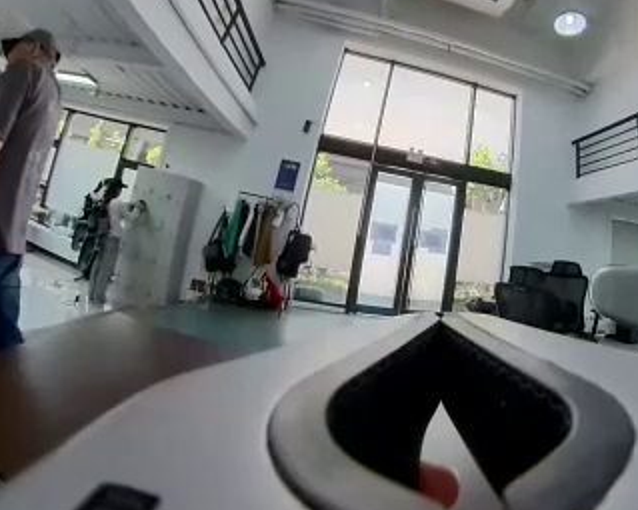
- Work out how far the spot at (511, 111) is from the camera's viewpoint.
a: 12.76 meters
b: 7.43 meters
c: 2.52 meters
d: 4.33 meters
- d
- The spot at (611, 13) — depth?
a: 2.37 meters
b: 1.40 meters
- a
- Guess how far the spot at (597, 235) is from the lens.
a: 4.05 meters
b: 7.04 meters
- a
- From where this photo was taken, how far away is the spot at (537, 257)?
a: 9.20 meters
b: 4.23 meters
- b
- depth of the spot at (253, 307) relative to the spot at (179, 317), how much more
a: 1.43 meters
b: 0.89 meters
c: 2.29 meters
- b
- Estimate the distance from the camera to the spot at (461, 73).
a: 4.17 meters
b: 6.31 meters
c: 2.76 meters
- a
